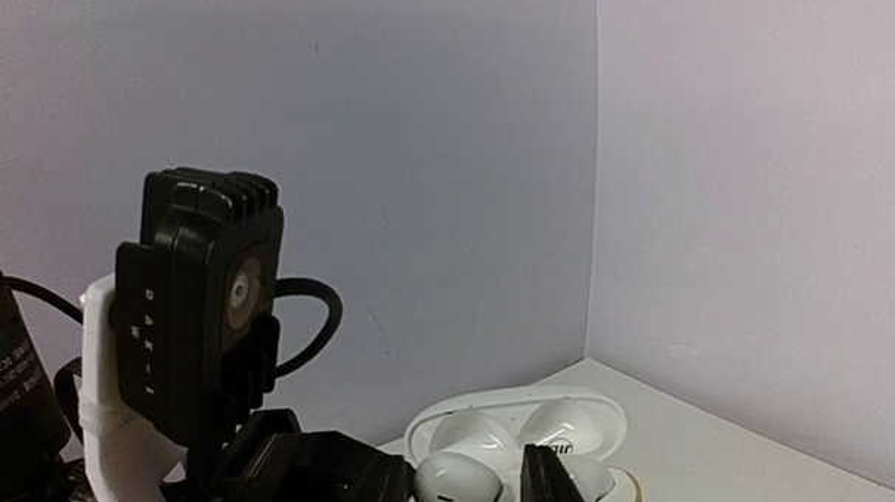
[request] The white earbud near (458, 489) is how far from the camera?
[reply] Approx. 4 in.
